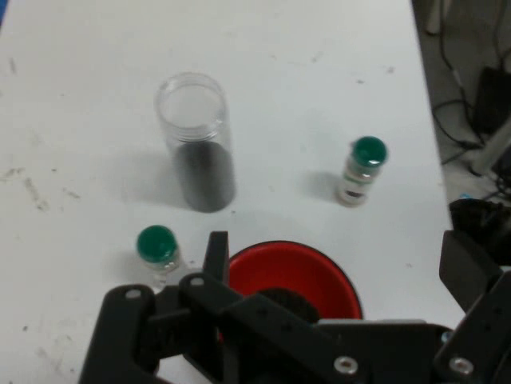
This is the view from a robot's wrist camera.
Question: Please work out how wide the green cap at <156, 246> is. Report lengths in centimetres.
Answer: 3.5 centimetres

Question: i need the depth for the red bowl at <291, 266>
Report lengths in centimetres.
Answer: 50.8 centimetres

